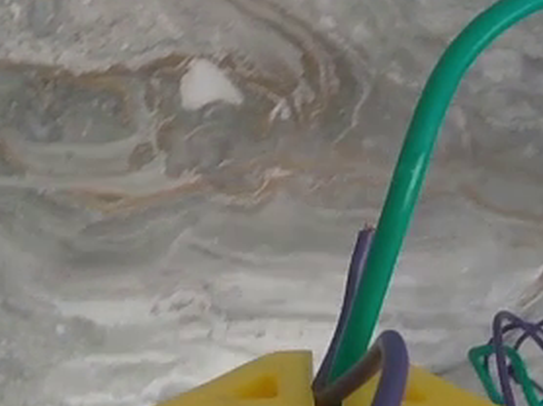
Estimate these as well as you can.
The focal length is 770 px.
**Camera-to-spot at pixel column 239, row 252 range?
A. 0.249 meters B. 0.417 meters**
A

**Is the spot at pixel column 100, row 297 nearer to the point the photo was taken from than the spot at pixel column 530, row 262?
A. Yes B. No**
A

**Is it the spot at pixel column 274, row 79 or the spot at pixel column 86, row 321 that's closer to the camera?
A. the spot at pixel column 274, row 79 B. the spot at pixel column 86, row 321**
B

**If you measured straight from the spot at pixel column 67, row 88 to the spot at pixel column 86, row 321 with a ruler, what would you get?
A. 0.131 meters B. 0.247 meters C. 0.037 meters D. 0.070 meters**
D

**Estimate how far the spot at pixel column 204, row 282 lies from the spot at pixel column 530, row 262 in the physical scene.
A. 0.626 meters B. 0.133 meters C. 1.355 meters D. 0.289 meters**
B

